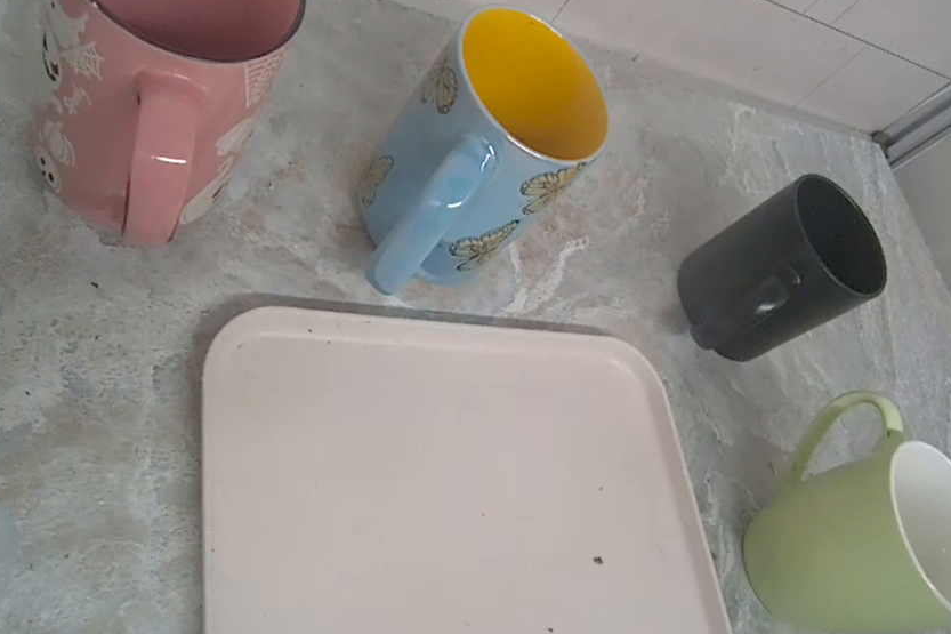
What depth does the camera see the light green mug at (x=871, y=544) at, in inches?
Looks like 14.5 in.
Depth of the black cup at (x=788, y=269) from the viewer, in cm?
45.1 cm.
